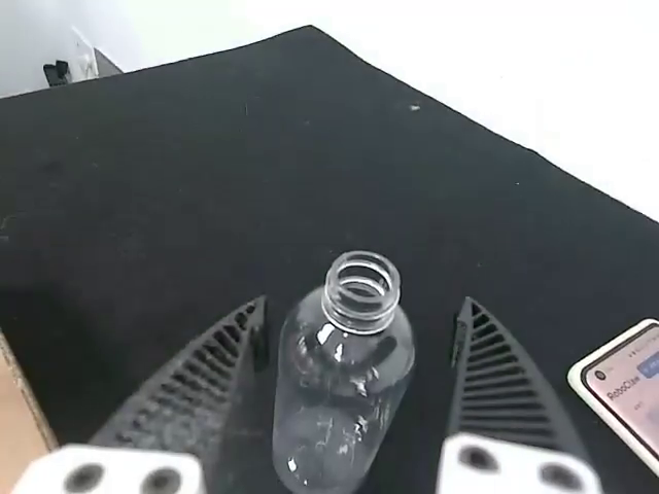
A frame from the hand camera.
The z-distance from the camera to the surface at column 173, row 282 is 11 inches.
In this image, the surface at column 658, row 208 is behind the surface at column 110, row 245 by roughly 3 inches.
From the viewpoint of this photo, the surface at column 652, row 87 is 13 inches away.
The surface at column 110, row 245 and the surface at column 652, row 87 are 15 inches apart.
